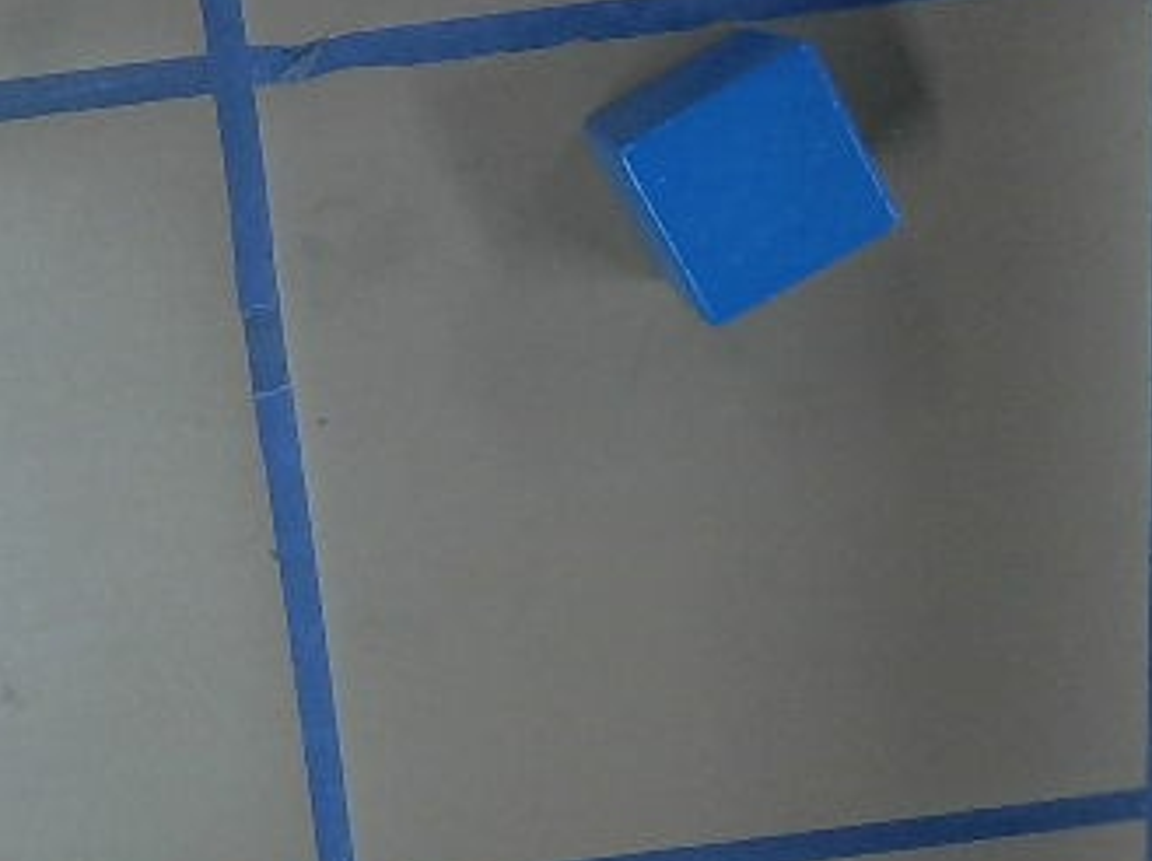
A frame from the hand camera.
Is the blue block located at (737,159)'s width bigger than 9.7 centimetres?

no

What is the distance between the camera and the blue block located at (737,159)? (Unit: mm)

364 millimetres

